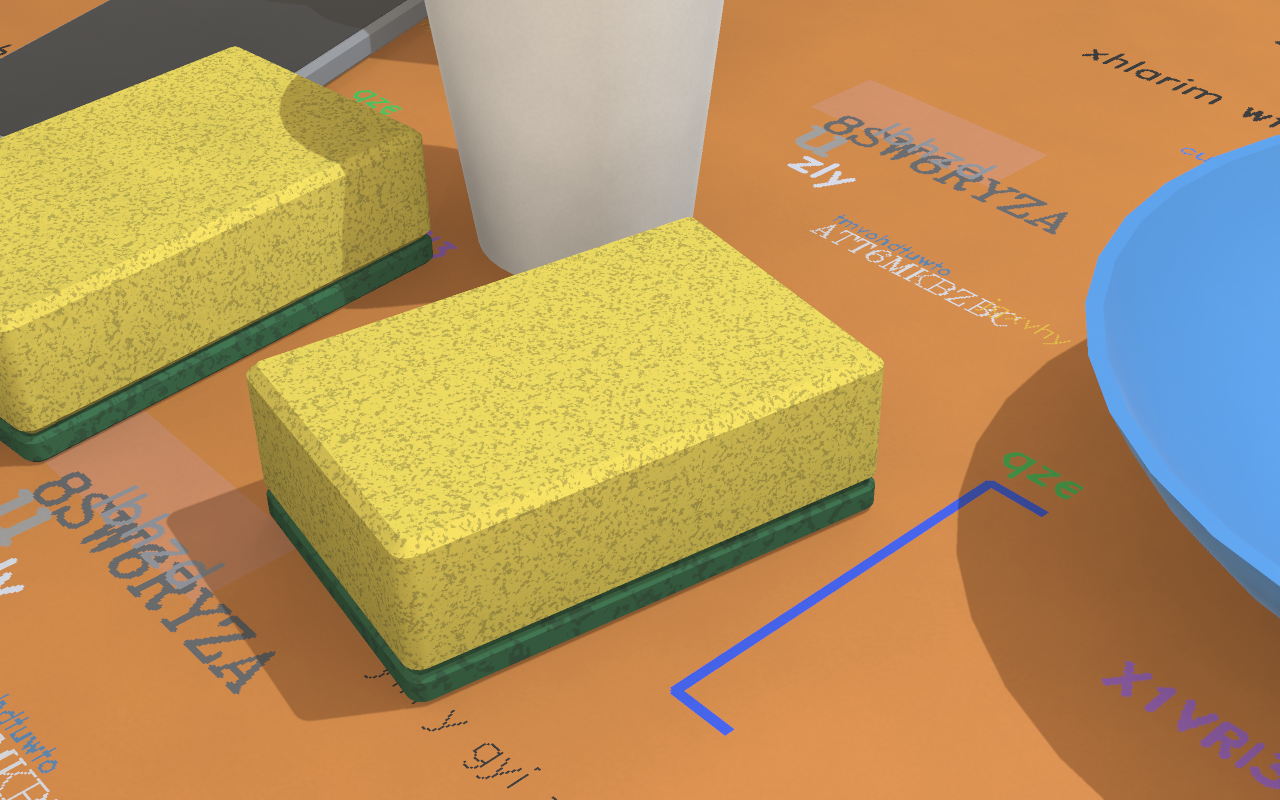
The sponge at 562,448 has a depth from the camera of 0.293 m.
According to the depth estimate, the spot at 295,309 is 0.379 m from the camera.
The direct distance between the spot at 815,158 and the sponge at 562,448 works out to 0.169 m.
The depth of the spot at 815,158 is 0.440 m.
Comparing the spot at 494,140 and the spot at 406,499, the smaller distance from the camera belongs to the spot at 406,499.
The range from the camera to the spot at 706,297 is 0.329 m.
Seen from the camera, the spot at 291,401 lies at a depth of 0.305 m.
